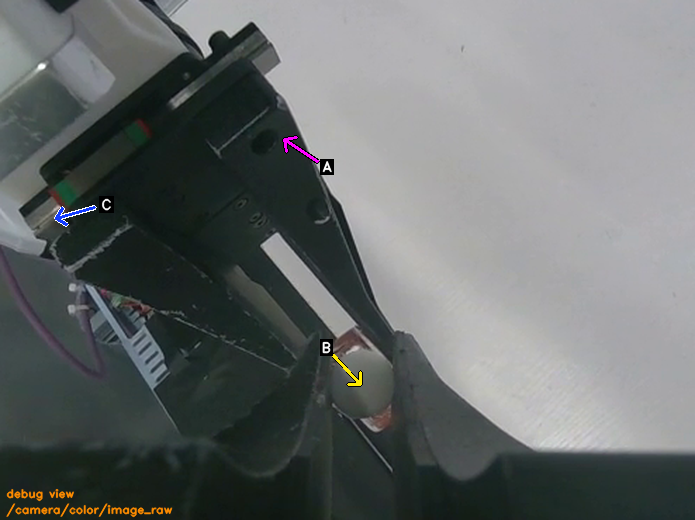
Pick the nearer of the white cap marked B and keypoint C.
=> The white cap marked B
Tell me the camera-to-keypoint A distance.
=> 15.0 centimetres
